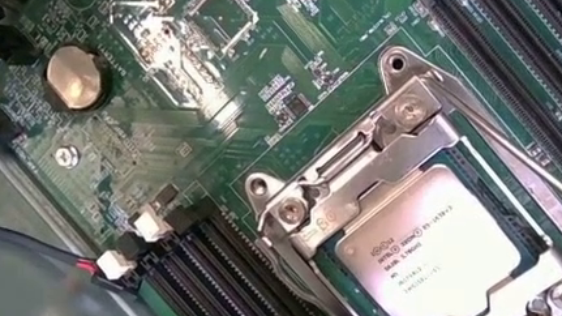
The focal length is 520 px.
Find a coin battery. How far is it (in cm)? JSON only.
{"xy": [77, 79], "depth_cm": 16.6}
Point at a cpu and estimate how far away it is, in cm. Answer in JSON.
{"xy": [443, 246], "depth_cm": 15.0}
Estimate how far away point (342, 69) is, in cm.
15.2
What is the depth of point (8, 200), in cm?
17.3
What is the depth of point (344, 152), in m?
0.152
